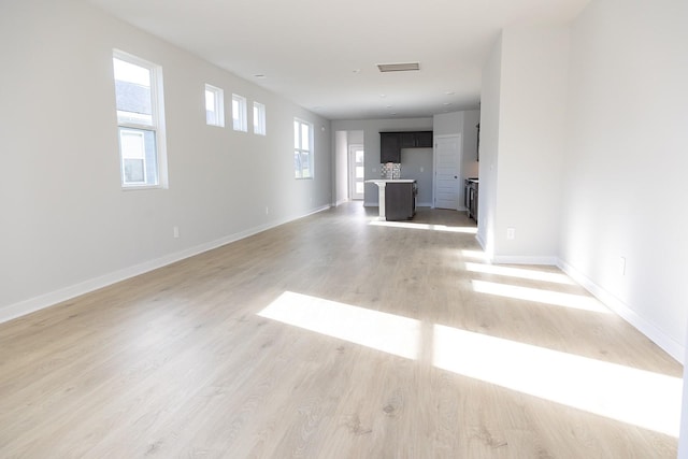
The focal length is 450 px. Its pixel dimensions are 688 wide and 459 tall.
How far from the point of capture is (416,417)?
75.9 inches

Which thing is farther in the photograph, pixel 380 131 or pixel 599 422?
pixel 380 131

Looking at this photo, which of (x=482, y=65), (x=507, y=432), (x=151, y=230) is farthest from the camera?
(x=482, y=65)

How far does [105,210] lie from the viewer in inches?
167

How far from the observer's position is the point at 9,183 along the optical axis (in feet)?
10.7

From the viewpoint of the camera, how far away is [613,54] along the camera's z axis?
3.44m

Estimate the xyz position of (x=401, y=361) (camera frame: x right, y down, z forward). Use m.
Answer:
(0.32, 0.74, 2.50)

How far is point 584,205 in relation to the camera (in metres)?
4.09

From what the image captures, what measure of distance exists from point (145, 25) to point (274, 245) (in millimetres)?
3153

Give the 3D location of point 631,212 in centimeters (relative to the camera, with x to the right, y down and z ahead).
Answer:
(201, -12, 312)

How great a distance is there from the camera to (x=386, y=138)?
12.8 metres

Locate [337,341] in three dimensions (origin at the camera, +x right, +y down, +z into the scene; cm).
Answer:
(-4, 70, 281)

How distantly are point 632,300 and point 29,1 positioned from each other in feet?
16.2

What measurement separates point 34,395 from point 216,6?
342cm

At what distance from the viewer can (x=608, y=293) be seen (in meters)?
3.50

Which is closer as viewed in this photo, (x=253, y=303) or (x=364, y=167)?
(x=253, y=303)

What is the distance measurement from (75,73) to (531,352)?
13.7 feet

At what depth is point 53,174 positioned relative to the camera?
11.9 feet

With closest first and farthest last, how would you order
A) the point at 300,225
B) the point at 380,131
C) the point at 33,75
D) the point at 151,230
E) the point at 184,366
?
the point at 184,366 → the point at 33,75 → the point at 151,230 → the point at 300,225 → the point at 380,131

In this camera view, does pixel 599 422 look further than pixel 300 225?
No

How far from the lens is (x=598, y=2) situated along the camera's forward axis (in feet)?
12.4

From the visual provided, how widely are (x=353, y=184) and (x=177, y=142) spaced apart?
33.9 ft

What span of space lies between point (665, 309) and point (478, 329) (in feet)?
3.59
